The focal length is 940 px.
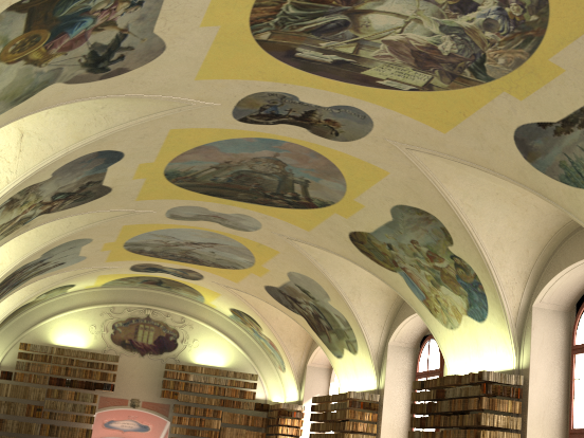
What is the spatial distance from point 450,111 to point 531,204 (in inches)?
137

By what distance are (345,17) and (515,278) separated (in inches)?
320

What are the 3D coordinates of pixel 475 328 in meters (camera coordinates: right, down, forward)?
(3.96, 2.36, 20.13)

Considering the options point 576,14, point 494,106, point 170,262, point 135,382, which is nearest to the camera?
point 576,14

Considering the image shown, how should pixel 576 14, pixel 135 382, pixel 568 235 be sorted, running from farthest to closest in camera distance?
1. pixel 135 382
2. pixel 568 235
3. pixel 576 14

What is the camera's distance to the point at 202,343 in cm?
3473

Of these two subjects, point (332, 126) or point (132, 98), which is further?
point (332, 126)

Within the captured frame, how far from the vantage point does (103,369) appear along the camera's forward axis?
33.0 m

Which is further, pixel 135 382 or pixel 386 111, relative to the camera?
pixel 135 382

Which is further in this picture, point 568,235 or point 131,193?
point 131,193

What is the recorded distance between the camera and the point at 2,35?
10071mm

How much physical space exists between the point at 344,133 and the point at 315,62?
9.34ft

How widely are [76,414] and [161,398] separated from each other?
3.00 m

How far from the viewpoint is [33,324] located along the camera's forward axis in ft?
109

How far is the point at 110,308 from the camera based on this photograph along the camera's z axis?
34.1m

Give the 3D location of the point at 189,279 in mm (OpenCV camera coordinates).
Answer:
(-3460, 2065, 31903)

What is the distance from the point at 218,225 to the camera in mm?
24441

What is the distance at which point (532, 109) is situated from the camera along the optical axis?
13.7m

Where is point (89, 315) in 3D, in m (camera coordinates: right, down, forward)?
(-7.27, 3.48, 33.83)

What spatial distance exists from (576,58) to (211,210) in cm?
1234

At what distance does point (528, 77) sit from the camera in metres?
13.0

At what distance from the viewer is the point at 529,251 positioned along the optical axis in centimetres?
1834

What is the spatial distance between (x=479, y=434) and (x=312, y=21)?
30.0ft
